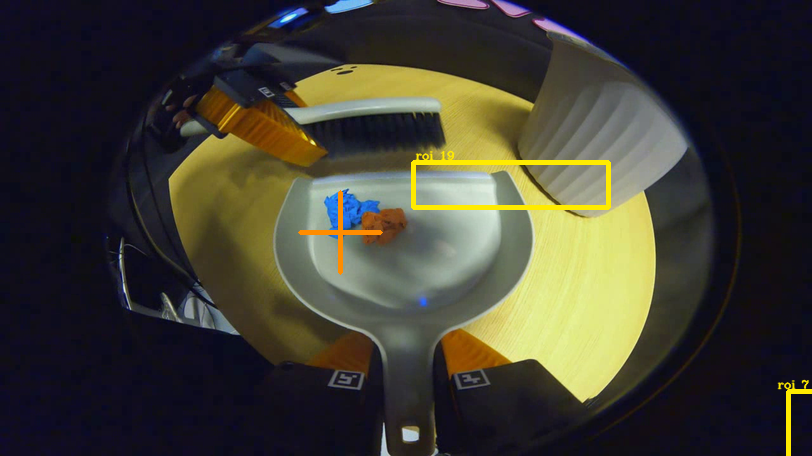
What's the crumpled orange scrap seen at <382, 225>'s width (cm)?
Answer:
3.8 centimeters
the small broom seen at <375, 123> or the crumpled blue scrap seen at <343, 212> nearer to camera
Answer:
The small broom
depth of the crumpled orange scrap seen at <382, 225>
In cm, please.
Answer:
17.0 centimeters
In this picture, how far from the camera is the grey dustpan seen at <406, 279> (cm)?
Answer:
15.7 centimeters
